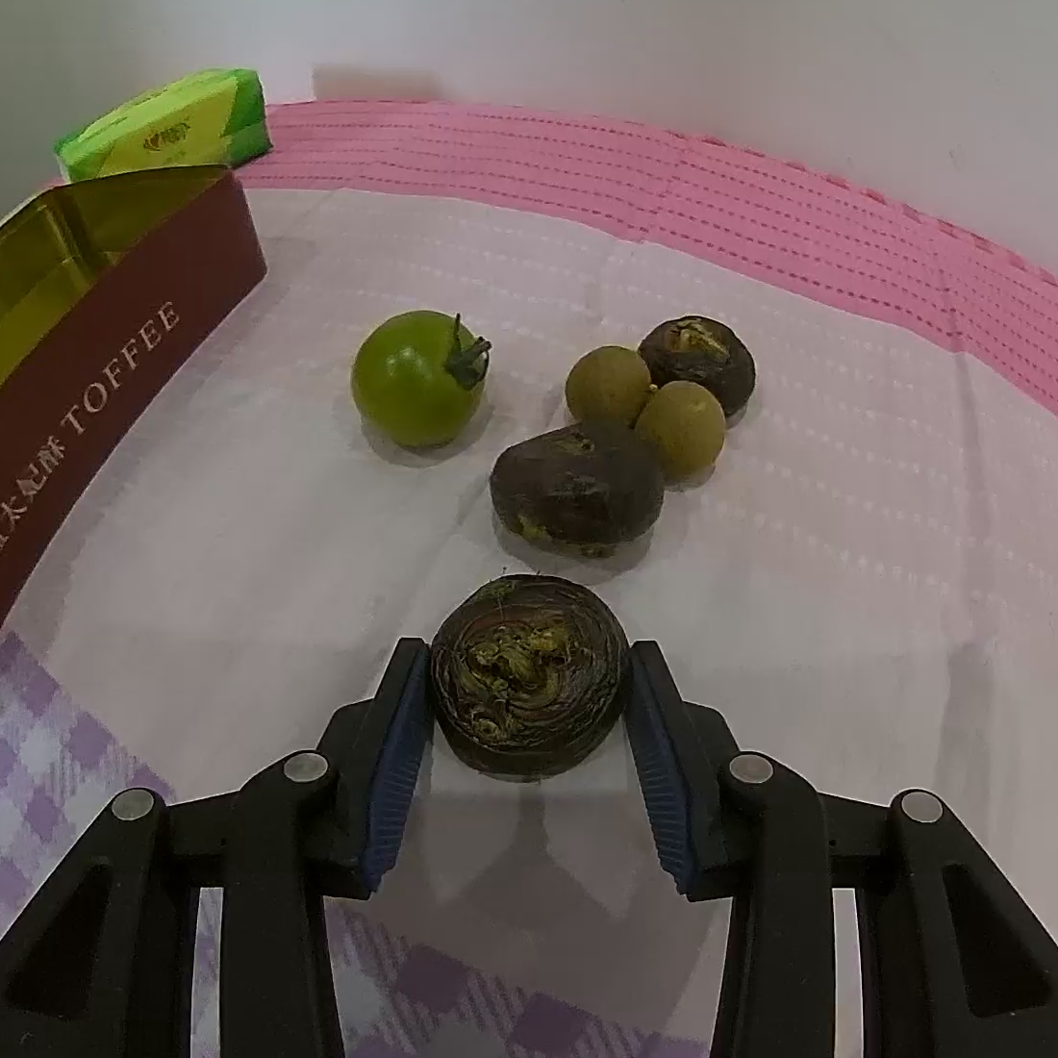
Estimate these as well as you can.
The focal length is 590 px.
[INFO] object width the green tomato (inches): 1.4
